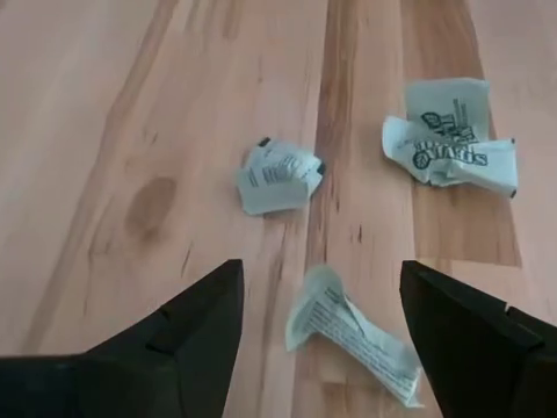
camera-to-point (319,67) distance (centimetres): 19
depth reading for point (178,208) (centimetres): 15
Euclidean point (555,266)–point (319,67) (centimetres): 14
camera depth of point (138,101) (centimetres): 18
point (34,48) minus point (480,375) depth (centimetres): 13
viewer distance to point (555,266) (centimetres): 14
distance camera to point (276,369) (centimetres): 13
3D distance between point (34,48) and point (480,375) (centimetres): 24
